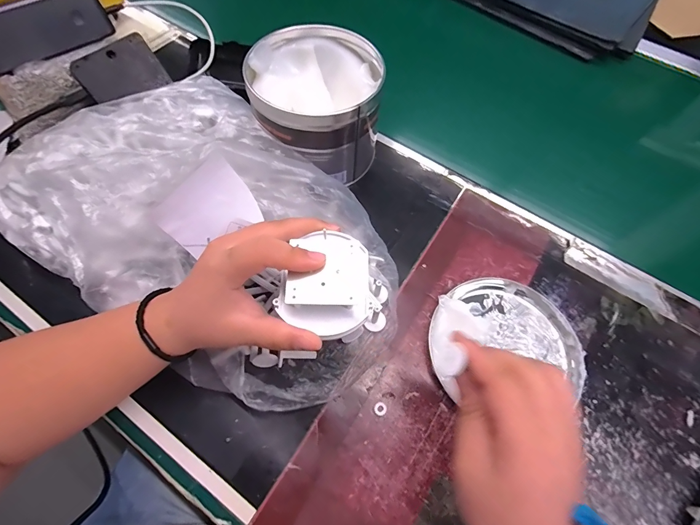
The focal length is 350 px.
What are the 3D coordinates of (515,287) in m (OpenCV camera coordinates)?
(0.157, 0.024, 0.328)

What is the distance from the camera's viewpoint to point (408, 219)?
0.36 m

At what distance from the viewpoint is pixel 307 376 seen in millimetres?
289

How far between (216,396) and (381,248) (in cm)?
18.6

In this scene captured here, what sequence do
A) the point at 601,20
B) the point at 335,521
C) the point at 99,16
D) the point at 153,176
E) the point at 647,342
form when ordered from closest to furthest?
the point at 335,521
the point at 153,176
the point at 647,342
the point at 99,16
the point at 601,20

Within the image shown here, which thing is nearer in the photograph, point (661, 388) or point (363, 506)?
point (363, 506)

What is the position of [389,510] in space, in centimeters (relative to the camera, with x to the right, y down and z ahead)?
(2.9, 18.0, 25.1)

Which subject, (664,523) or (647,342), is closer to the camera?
(664,523)

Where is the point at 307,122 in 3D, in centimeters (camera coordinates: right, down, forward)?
(-3.7, -12.2, 30.2)

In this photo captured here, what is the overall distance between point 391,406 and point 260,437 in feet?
0.35

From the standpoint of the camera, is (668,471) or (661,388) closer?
(668,471)

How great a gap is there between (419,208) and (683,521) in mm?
324

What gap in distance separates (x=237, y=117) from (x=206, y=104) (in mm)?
38

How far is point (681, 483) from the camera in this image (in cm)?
26.5

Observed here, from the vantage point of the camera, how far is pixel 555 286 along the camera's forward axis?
0.34 meters

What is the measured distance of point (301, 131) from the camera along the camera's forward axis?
30.8cm

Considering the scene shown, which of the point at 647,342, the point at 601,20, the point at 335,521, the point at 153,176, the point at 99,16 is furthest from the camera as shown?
the point at 601,20

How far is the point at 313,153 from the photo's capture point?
12.90 inches

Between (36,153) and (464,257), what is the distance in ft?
1.29

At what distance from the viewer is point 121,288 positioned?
286 mm

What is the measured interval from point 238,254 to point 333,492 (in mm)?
190

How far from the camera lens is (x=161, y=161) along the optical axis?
27.4cm

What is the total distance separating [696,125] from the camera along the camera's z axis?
0.55 meters
